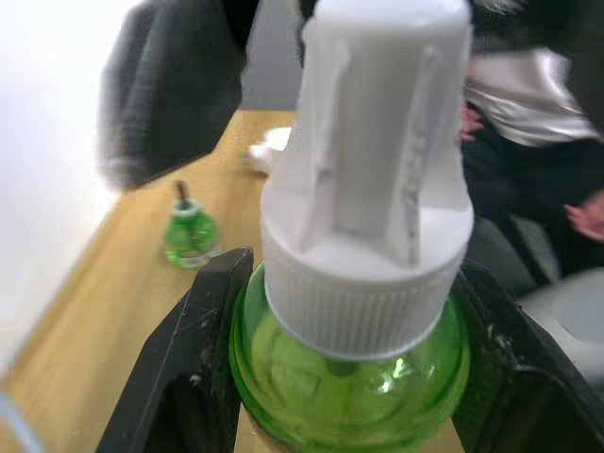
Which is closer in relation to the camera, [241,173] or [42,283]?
[42,283]

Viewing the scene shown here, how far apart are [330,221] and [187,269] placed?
0.281m

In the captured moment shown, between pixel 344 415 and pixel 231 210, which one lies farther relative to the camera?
pixel 231 210

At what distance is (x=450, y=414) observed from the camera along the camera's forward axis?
0.214ft

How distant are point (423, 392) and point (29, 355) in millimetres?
288

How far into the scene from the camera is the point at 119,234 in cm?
35.2

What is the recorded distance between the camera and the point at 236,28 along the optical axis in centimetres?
7.7

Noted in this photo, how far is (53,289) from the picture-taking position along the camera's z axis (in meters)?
0.293

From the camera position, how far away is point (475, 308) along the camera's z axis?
0.066m

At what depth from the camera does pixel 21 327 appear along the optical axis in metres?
0.262

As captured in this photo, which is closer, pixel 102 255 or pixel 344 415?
pixel 344 415

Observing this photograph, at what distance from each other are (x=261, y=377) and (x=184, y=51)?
0.056 meters

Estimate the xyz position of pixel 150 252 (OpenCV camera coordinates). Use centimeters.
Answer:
(-13.2, 2.5, 33.1)

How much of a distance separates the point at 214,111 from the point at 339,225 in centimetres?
3.5

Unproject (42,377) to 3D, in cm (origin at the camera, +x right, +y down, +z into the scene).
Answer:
(-16.7, 10.0, 24.1)

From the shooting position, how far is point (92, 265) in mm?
320

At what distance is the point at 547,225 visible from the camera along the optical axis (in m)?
0.806
